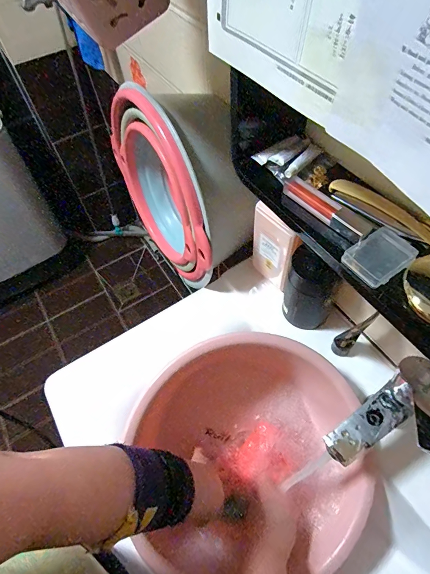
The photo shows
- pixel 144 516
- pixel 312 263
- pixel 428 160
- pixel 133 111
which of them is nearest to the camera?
pixel 428 160

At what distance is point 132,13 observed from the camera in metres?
0.357

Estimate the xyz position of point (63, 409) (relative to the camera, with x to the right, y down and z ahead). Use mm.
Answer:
(-276, 224, 616)

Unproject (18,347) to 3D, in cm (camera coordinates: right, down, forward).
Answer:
(-99.7, 30.9, 171.7)

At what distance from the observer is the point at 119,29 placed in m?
0.370

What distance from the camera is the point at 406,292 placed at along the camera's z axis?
1.007ft

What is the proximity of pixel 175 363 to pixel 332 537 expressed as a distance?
0.331 metres

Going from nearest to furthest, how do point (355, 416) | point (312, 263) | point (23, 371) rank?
1. point (355, 416)
2. point (312, 263)
3. point (23, 371)

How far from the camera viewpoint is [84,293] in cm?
179.6

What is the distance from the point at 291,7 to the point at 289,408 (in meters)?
0.545

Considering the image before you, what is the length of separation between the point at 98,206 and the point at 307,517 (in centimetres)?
170.1

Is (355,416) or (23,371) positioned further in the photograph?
(23,371)

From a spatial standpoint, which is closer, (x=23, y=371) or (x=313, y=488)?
(x=313, y=488)

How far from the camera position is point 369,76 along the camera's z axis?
7.44 inches

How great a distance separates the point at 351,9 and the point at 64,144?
1.594 metres

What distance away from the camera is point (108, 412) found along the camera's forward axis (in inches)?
25.97

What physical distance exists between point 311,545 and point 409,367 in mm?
299

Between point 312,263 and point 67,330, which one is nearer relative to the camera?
point 312,263

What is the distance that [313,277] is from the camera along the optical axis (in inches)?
20.27

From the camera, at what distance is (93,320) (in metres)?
1.799

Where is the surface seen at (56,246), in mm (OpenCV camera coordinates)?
(-857, -219, 1827)

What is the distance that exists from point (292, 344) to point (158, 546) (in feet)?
1.059

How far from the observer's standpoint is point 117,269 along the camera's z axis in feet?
6.124
